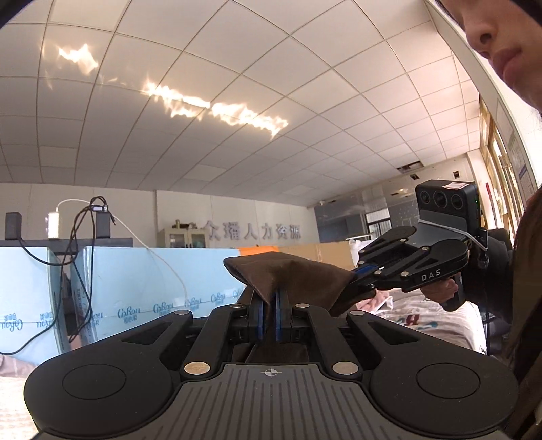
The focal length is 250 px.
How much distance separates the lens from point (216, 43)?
1.525 metres

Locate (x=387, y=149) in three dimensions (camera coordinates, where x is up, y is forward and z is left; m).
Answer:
(1.434, 3.877, -1.982)

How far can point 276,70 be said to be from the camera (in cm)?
195.7

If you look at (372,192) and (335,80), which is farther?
(372,192)

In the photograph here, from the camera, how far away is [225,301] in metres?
0.661

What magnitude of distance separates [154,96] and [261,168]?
232.2 cm

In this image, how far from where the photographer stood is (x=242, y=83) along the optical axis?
207.9cm

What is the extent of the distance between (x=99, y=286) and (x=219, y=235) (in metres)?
4.529

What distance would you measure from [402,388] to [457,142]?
5.229 metres

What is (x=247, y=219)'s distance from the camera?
5.487 meters

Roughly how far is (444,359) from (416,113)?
145.52 inches

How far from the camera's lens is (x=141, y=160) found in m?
3.061

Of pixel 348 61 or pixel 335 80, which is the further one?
pixel 335 80

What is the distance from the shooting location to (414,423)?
0.124ft

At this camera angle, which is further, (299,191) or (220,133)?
(299,191)

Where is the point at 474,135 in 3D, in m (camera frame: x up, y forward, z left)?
(1.788, 3.308, -3.717)

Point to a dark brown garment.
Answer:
[298,281]

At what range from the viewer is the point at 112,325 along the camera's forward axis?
0.392m
